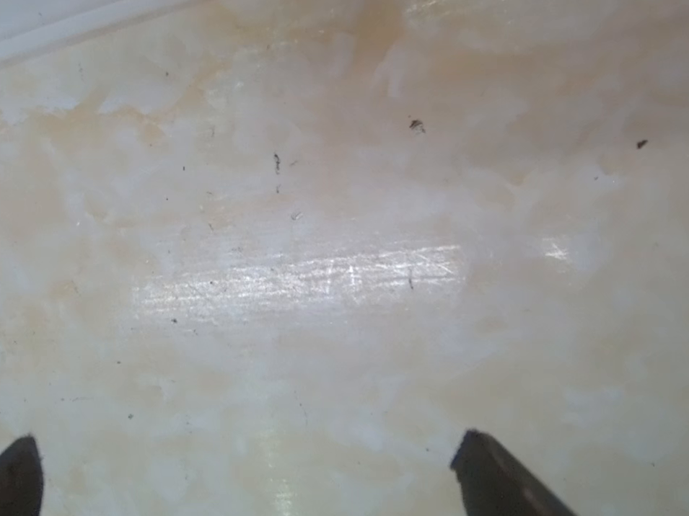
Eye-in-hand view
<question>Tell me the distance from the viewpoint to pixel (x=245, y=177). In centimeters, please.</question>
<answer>16.2 cm</answer>
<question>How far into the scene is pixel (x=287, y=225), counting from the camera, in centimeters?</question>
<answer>16.9 cm</answer>
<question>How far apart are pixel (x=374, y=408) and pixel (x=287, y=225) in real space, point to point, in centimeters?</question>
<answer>7.5 cm</answer>
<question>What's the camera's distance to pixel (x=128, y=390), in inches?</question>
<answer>8.0 in</answer>
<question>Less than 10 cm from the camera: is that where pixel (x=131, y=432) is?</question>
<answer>No</answer>
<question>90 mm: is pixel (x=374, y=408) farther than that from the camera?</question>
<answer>Yes</answer>
